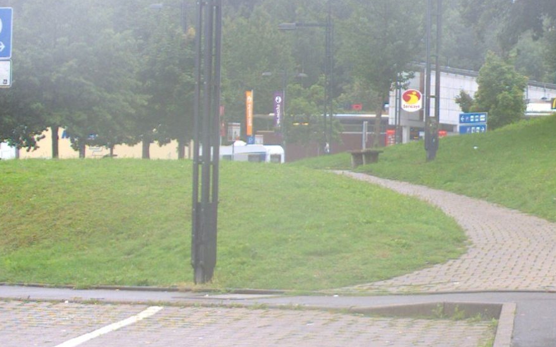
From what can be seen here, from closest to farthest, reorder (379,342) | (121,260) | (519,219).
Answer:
(379,342), (121,260), (519,219)

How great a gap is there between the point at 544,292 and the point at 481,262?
11.9 ft

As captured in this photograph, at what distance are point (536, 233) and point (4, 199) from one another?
749 centimetres

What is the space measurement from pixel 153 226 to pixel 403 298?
285 inches

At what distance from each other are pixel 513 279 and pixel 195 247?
5.23m

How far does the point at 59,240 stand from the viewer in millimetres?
27946

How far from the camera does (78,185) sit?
30.1 meters

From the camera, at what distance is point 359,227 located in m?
26.1

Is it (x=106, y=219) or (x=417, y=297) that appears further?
(x=106, y=219)

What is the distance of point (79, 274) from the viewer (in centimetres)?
2468

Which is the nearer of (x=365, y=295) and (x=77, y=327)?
(x=77, y=327)

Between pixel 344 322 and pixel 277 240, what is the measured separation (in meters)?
6.68

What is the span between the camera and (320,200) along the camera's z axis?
2787cm

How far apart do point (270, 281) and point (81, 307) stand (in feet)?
9.49

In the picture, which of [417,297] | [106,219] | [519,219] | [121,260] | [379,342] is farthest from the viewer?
[519,219]

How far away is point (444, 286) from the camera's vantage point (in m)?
22.3

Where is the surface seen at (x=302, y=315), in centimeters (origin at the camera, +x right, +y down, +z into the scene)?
(23, 128, 1975)

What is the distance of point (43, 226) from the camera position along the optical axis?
28477mm

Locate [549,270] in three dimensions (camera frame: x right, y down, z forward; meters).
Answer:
(2.90, 1.03, 22.98)

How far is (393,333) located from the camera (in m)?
18.2

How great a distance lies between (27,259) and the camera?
2662cm

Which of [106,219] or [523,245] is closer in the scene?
[523,245]

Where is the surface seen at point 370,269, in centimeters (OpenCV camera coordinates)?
(102, 104, 2381)
